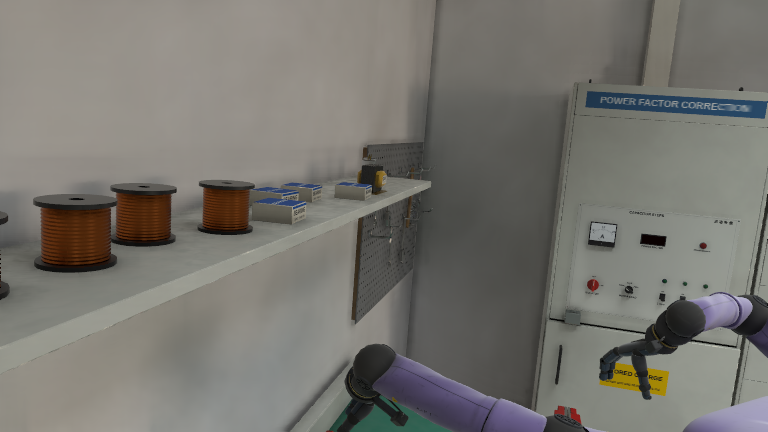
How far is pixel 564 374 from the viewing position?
7.724 feet

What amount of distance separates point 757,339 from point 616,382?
107.2 cm

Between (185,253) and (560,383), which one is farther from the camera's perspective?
(560,383)

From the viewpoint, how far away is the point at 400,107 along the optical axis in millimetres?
2406

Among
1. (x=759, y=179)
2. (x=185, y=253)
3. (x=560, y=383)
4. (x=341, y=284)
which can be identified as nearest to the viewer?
(x=185, y=253)

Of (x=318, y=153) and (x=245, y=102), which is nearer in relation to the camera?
(x=245, y=102)

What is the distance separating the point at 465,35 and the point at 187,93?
207.1 centimetres

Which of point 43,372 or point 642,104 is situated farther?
point 642,104

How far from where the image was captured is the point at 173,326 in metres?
1.033

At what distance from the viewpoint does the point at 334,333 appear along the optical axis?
6.262 feet

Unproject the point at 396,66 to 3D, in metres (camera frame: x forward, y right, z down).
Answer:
(2.274, 0.048, -0.573)

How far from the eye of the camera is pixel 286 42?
1.334m

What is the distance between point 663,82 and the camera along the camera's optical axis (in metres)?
2.561

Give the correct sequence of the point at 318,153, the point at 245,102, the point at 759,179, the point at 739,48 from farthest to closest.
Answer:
the point at 739,48
the point at 759,179
the point at 318,153
the point at 245,102

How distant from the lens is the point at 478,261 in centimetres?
294.8

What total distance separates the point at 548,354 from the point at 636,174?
776mm

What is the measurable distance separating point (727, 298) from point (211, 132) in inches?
44.00

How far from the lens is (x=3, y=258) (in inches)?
25.12

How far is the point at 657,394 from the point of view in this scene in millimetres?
2270

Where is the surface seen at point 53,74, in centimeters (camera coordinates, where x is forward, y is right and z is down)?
(72.5, -40.4, -17.3)

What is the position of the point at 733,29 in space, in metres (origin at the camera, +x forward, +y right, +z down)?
(2.528, 1.488, -0.794)

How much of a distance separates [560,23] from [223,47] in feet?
6.688

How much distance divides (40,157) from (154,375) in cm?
43.7
